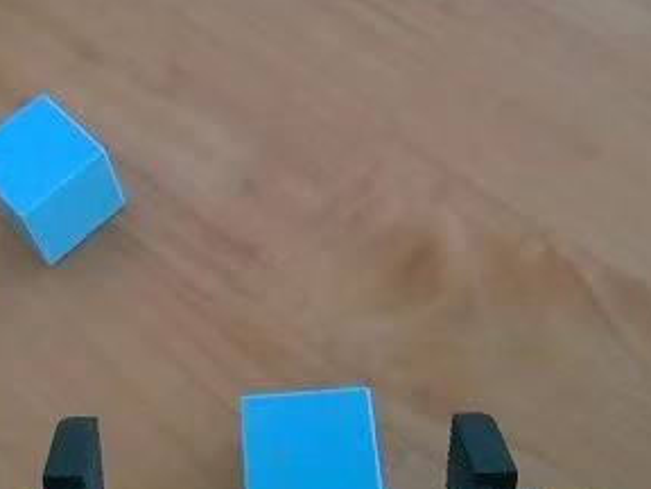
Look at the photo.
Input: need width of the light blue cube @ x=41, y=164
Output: Roughly 3.3 cm.
